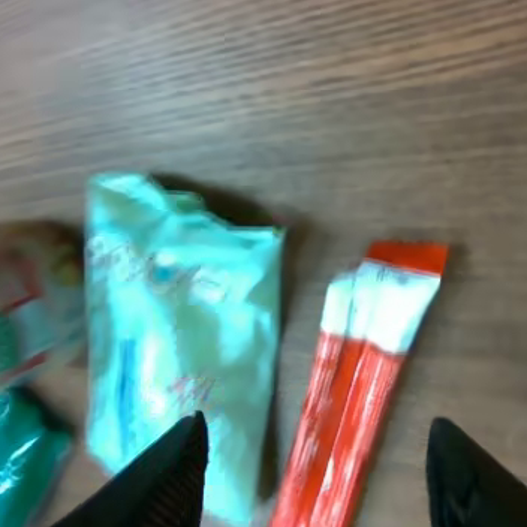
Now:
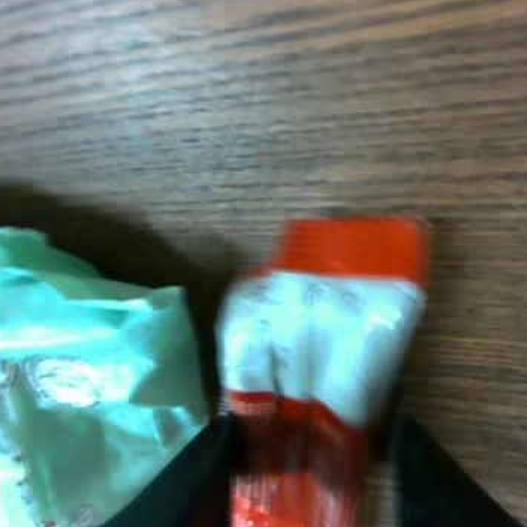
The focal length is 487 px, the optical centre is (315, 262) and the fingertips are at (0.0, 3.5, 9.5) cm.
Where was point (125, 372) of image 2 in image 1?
[246, 278]
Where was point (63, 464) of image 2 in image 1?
[195, 334]
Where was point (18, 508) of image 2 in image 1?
[168, 360]
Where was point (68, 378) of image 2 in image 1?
[209, 283]
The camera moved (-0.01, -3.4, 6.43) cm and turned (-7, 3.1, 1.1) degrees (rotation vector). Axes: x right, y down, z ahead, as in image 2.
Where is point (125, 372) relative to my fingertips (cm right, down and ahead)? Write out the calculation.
Match in image 1: (246, 278)
Lens distortion: small
Without the rotation = (246, 278) rotated by (7, -3.1, -1.1) degrees = (218, 220)
Parallax in y = 220 - 372 = -152 px
Pixels from centre = 220 - 262 = -42 px
Depth = (focal length * move down - pixels from centre * move ahead) / parallax = (487 * (-3.4) - (-42) * 6.43) / (-152) = (-1655.8 - (-270.06)) / (-152) = -1385.74 / (-152) = 9.1 cm
Right of the camera = (x - centre x) * depth / focal length = (125 - 315) * 9.1 / 487 = -3.6 cm
Down from the camera = (y - centre y) * depth / focal length = (372 - 262) * 9.1 / 487 = 2.1 cm
From the fingertips = (right, down, depth) - fingertips = (-3.6, 2.1, 9.1) - (0.0, 3.5, 9.5) = (-3.6, -1.4, -0.4) cm
Would the fingertips close on that exact spot? maybe
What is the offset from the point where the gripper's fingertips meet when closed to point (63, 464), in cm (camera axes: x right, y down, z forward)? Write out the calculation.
Match in image 1: (195, 334)
Lens distortion: small
Without the rotation = (195, 334) rotated by (7, -3.1, -1.1) degrees = (169, 277)
Parallax in y = 277 - 464 = -187 px
Pixels from centre = 277 - 262 = 15 px
Depth = (focal length * move down - pixels from centre * move ahead) / parallax = (487 * (-3.4) - 15 * 6.43) / (-187) = (-1655.8 - 96.45) / (-187) = -1752.25 / (-187) = 9.4 cm
Right of the camera = (x - centre x) * depth / focal length = (63 - 315) * 9.4 / 487 = -4.9 cm
Down from the camera = (y - centre y) * depth / focal length = (464 - 262) * 9.4 / 487 = 3.9 cm
From the fingertips = (right, down, depth) - fingertips = (-4.9, 3.9, 9.4) - (0.0, 3.5, 9.5) = (-4.9, 0.4, -0.1) cm
Would the fingertips close on that exact spot? maybe
